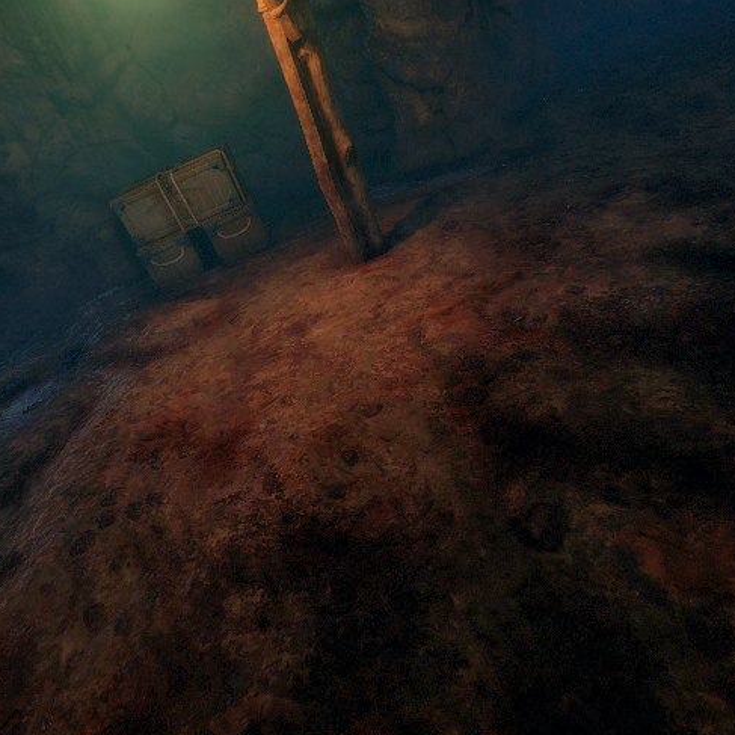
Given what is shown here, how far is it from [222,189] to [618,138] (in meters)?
6.03

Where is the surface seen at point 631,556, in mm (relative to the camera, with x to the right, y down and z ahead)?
(1184, 857, 2244)

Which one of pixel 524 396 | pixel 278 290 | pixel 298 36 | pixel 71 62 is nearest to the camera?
pixel 524 396

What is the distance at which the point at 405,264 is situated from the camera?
5.91 metres

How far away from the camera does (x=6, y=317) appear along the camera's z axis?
10.0m

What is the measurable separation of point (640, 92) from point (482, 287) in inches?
211

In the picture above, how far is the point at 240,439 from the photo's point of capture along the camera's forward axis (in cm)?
399

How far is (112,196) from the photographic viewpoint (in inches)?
437

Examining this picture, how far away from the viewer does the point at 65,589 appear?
10.1 ft

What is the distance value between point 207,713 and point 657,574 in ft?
7.09

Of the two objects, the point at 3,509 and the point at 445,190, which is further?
the point at 445,190

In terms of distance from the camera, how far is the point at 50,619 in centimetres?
292

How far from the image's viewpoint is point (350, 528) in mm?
2937

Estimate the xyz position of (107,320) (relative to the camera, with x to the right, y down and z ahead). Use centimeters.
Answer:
(-467, -83, 837)

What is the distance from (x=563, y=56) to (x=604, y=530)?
1478cm

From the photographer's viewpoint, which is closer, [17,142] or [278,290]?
[278,290]

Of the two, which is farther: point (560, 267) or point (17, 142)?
point (17, 142)

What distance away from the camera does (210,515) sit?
10.8ft

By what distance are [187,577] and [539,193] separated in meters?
5.95

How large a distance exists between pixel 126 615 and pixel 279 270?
5.53m

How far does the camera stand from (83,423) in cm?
529

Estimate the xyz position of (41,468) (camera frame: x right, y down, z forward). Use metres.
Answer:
(-3.38, 1.05, 4.72)

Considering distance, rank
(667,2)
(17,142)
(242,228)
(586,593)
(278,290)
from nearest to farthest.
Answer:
(586,593)
(278,290)
(242,228)
(17,142)
(667,2)
